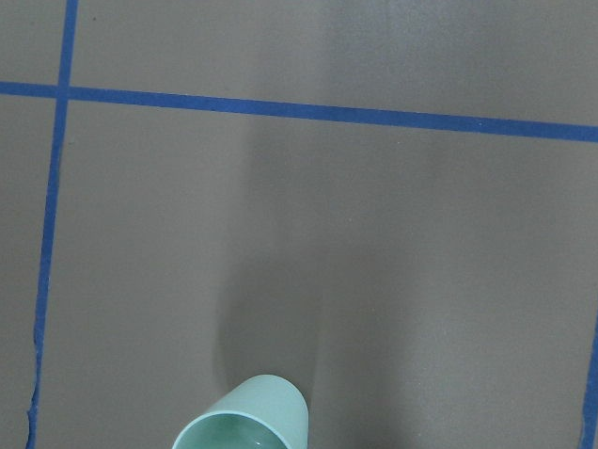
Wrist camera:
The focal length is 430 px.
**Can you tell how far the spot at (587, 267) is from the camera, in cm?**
Roughly 27.7 centimetres from the viewpoint.

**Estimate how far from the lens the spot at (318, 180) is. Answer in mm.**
I'd estimate 305 millimetres.

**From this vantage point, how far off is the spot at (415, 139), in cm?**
29.2 centimetres, roughly.

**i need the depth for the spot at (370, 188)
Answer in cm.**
29.9 centimetres from the camera.

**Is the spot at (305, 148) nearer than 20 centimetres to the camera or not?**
no

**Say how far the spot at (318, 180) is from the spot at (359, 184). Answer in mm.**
Just about 29 millimetres.

